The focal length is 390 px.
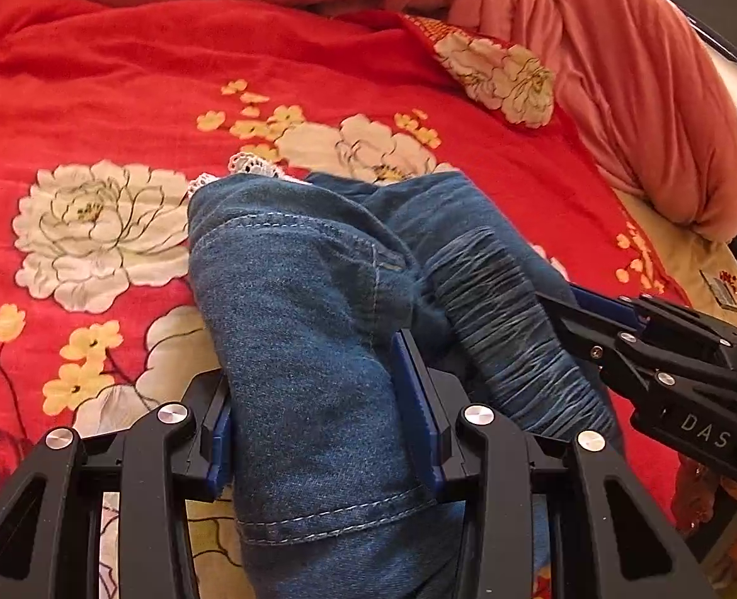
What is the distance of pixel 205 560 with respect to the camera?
10.5cm

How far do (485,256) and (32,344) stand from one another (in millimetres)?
193

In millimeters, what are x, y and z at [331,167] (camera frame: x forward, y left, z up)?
(256, 25, 90)

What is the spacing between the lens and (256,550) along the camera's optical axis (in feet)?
0.265

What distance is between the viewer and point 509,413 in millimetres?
121

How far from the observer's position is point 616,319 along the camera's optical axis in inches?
6.11

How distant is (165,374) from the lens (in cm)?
14.2

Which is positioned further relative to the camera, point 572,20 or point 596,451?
point 572,20

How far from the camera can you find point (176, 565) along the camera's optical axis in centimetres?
4.3

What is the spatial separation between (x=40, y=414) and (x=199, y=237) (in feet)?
0.331

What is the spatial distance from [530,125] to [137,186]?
424 mm

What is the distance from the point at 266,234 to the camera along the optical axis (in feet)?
0.386

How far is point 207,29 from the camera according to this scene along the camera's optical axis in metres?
0.284

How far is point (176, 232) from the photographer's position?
0.185 m

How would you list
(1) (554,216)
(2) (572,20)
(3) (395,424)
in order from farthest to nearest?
(2) (572,20)
(1) (554,216)
(3) (395,424)

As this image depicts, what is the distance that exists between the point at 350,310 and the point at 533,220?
0.838ft

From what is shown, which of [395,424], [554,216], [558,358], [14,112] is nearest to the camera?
[395,424]

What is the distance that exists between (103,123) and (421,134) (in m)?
0.271

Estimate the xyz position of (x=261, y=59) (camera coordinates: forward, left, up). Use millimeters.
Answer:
(307, 98, 227)

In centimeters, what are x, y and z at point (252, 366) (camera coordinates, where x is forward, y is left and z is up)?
(9.5, 2.9, -1.7)

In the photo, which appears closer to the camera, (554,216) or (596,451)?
(596,451)

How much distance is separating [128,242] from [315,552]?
0.169 meters

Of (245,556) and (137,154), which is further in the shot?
(137,154)
